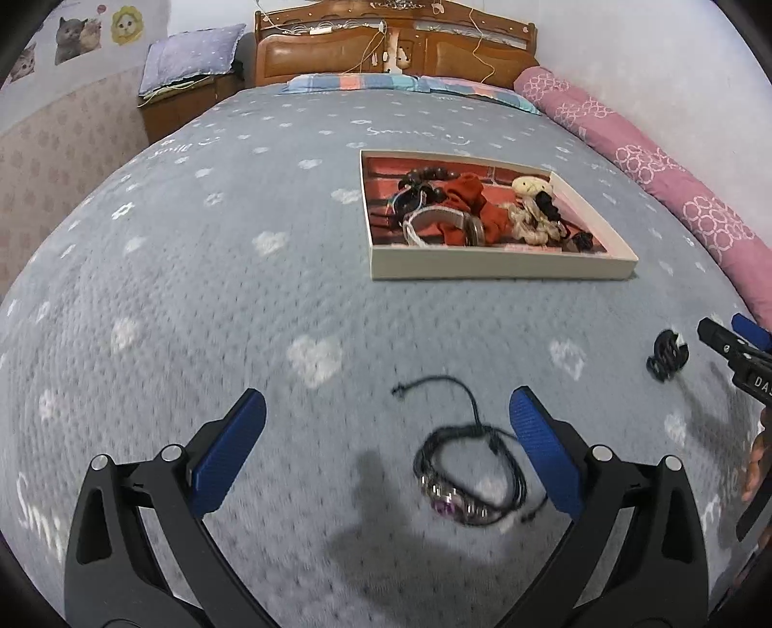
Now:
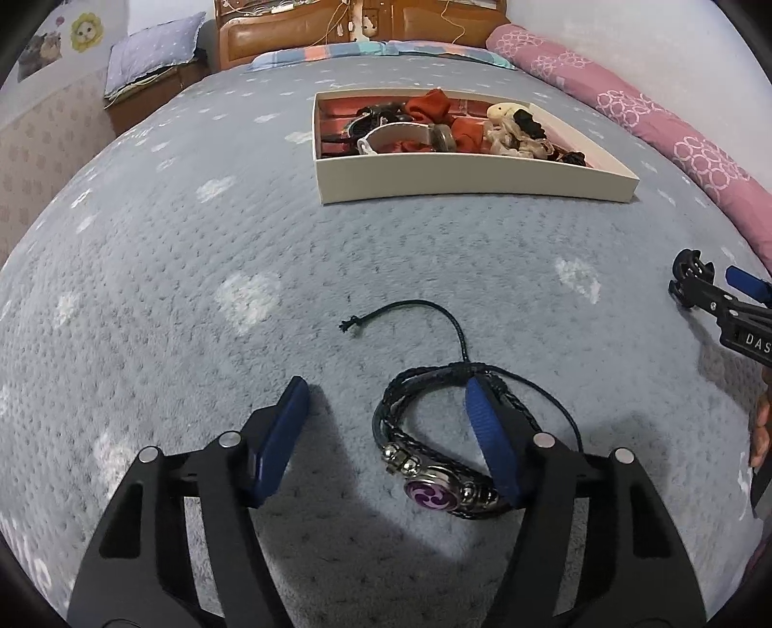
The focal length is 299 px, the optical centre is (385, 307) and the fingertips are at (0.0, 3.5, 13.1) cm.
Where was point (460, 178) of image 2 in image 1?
[484, 268]
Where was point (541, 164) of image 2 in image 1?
[551, 257]
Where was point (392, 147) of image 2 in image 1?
[430, 226]
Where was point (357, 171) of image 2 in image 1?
[405, 259]
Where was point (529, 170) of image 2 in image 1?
[541, 261]
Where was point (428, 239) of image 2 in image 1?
[455, 323]
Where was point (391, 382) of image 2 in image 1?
[426, 435]
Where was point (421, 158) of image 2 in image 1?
[456, 253]
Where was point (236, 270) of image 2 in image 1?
[302, 332]
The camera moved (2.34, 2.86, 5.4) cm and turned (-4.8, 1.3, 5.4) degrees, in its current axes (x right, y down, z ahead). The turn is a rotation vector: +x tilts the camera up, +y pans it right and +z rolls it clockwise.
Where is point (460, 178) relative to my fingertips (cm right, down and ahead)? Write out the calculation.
Match in image 1: (484, 268)
Lens distortion: too large to triangulate
Estimated depth ~ 19.7 cm
Right of the camera ~ 5.3 cm
Down from the camera ~ -9.3 cm
Offset = (right, down, depth) - fingertips = (5.3, -9.3, 19.7) - (0.0, 3.5, 13.1) = (5.3, -12.8, 6.6) cm
Would the fingertips close on that exact spot? no
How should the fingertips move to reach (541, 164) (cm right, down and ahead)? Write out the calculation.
Match in image 1: (551, 257)
Lens distortion: too large to triangulate
Estimated depth ~ 19.2 cm
Right of the camera ~ 12.2 cm
Down from the camera ~ -11.2 cm
Offset = (right, down, depth) - fingertips = (12.2, -11.2, 19.2) - (0.0, 3.5, 13.1) = (12.2, -14.7, 6.1) cm
Would the fingertips close on that exact spot? no
